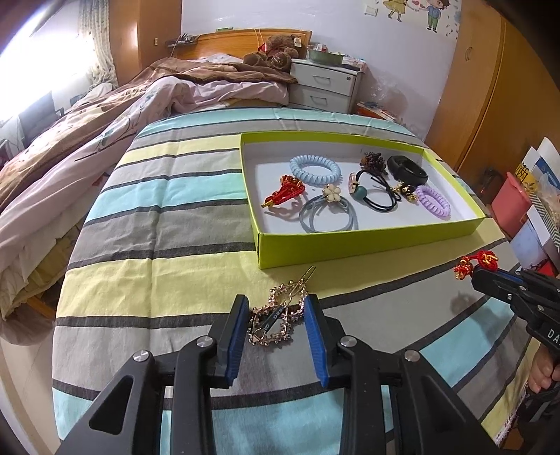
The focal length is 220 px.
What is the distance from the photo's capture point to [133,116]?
417 millimetres

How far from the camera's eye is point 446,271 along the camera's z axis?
0.158 m

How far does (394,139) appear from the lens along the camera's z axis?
33.9 cm

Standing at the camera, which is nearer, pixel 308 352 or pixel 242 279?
pixel 308 352

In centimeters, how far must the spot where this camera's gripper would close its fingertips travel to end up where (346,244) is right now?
5.9

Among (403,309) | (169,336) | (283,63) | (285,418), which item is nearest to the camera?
(285,418)

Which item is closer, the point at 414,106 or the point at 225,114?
the point at 225,114

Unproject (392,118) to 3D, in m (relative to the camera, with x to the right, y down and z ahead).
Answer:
(0.809, -0.891, 1.170)

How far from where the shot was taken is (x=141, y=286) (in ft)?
0.405

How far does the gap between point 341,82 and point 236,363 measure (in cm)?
134.1

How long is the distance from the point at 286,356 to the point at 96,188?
2.038 ft

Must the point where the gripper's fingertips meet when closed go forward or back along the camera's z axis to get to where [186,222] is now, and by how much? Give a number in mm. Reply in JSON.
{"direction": "forward", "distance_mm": 32}

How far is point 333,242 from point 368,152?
190 mm

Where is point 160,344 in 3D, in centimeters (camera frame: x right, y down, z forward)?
(-7.0, 6.0, 10.5)

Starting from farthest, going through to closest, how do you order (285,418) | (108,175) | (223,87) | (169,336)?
(223,87) > (108,175) > (169,336) > (285,418)

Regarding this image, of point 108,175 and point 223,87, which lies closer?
point 108,175

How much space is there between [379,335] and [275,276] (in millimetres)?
81

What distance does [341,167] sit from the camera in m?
0.234

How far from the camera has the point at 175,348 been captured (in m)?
0.106

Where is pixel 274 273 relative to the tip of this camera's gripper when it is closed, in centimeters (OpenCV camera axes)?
(-0.2, -1.5, 1.4)

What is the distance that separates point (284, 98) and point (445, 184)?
3.647 ft

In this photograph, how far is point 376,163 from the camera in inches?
8.90

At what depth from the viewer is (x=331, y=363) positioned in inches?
2.76

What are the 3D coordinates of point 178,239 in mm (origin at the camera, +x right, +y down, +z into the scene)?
(-75, -4, 152)

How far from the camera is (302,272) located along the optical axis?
0.146m

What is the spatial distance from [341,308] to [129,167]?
0.281 metres

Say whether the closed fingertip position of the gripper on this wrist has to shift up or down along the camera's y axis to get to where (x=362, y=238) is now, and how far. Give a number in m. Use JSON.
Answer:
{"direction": "up", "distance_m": 0.039}
